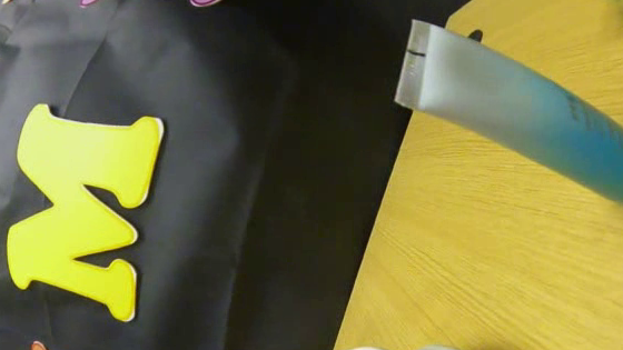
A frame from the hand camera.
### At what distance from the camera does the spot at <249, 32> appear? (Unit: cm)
From the viewpoint of this photo, the spot at <249, 32> is 50.5 centimetres away.

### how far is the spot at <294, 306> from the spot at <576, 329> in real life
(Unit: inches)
The segment joining the spot at <576, 329> and the spot at <294, 306> has a length of 16.7 inches.

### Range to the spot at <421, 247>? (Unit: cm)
The camera is separated from the spot at <421, 247> by 34.2 centimetres.

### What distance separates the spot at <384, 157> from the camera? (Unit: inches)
From the viewpoint of this photo, the spot at <384, 157> is 20.2 inches away.

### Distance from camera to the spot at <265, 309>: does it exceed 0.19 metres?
Yes

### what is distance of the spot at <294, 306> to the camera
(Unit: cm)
From the viewpoint of this photo, the spot at <294, 306> is 48.9 centimetres away.

